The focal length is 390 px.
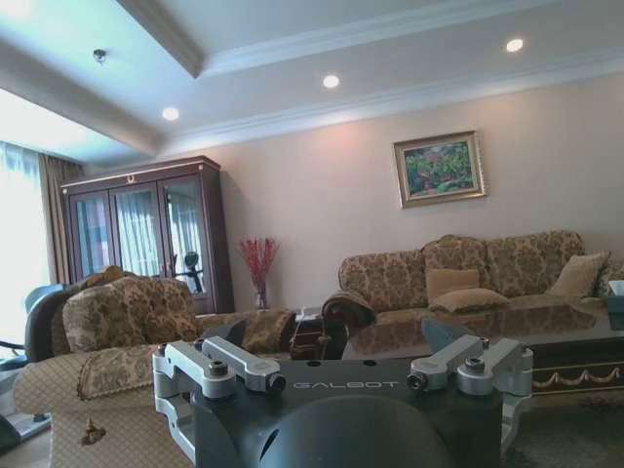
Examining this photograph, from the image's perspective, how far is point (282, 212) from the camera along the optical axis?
3.867m

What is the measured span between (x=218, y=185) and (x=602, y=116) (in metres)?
3.644

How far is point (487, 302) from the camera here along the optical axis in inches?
103.41

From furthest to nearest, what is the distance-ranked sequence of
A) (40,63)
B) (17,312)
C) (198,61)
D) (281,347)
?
(17,312) > (198,61) > (40,63) > (281,347)

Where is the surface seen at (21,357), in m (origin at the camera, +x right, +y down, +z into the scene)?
(-2.045, 0.824, 2.669)

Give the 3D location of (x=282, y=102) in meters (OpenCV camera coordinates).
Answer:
(-0.304, -1.317, 3.692)

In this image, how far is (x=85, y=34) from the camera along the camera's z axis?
92.27 inches

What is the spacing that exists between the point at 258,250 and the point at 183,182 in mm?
953

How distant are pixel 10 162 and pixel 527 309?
173.03 inches

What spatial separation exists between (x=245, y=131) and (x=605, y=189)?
3436mm

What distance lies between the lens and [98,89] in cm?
298.8

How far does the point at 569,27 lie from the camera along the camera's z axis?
117.43 inches

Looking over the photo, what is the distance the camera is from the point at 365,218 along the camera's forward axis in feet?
12.253

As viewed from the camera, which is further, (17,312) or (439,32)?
(17,312)

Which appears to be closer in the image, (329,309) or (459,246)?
(329,309)

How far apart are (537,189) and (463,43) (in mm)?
1479

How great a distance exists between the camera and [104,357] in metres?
1.511

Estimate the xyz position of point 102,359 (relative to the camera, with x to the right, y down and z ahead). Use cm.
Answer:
(-82.9, 47.0, 149.9)

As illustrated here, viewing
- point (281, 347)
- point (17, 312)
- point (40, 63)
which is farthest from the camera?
point (17, 312)

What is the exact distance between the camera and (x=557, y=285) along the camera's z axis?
115.74 inches

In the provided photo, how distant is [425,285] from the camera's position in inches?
129.62

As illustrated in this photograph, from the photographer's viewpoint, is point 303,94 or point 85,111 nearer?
point 85,111

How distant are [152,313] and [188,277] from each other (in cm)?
159.0
